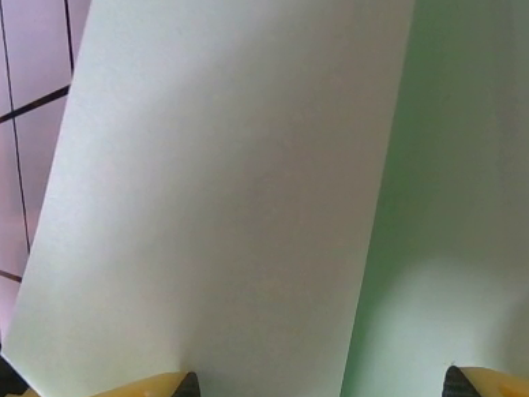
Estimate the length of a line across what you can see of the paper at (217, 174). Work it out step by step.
True size: about 6.4 cm
Edges: (58, 143), (374, 205)
Size in pixels = sqrt((374 - 58)^2 + (205 - 143)^2) = 322 px
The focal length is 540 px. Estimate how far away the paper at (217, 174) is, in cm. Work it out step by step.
Distance from the camera = focal length * true size / size in pixels = 540 * 6.4 / 322 = 10.7 cm
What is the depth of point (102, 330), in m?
0.110
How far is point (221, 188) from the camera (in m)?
0.101
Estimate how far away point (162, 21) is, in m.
0.100
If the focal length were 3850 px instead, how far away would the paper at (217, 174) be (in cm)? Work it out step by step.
Distance from the camera = focal length * true size / size in pixels = 3850 * 6.4 / 322 = 76.5 cm
